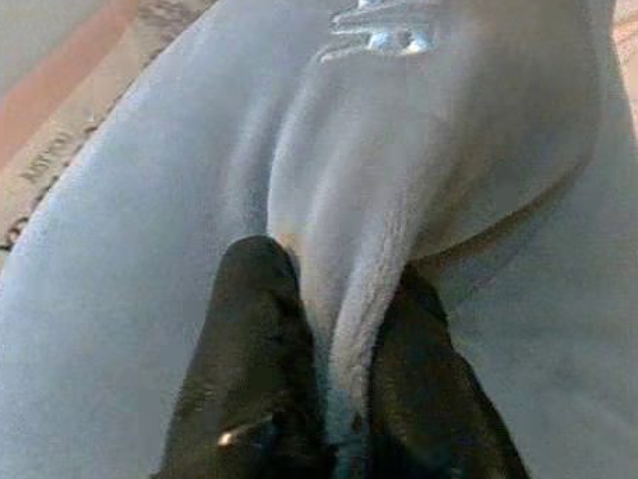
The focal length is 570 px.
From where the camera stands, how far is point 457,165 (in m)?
0.086

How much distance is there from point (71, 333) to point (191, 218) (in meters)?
0.031

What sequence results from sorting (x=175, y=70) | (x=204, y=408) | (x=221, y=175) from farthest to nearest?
(x=175, y=70), (x=221, y=175), (x=204, y=408)

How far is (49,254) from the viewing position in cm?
11.5

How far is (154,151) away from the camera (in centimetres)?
12.2

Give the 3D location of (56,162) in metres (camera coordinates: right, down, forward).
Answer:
(-0.421, -0.123, 0.870)

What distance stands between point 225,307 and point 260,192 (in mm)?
39

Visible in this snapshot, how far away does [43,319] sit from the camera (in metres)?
0.106

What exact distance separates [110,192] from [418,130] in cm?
6.9

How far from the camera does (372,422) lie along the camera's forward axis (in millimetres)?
63

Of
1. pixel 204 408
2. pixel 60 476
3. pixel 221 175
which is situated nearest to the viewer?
pixel 204 408

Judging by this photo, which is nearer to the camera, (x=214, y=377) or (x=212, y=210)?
(x=214, y=377)

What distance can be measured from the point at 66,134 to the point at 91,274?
3.042 feet

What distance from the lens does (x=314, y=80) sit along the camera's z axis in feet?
0.370

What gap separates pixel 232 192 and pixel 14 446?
59 mm

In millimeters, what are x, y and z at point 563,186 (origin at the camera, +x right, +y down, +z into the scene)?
(50, -11, 120)

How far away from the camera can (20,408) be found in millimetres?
96

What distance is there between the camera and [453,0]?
0.120 metres

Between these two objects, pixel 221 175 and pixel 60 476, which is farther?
pixel 221 175

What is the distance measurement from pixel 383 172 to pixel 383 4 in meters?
0.061

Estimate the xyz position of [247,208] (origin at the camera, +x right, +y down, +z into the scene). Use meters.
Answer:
(-0.013, -0.006, 0.105)

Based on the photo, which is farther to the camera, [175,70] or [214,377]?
[175,70]

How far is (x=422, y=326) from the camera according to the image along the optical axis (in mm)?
68
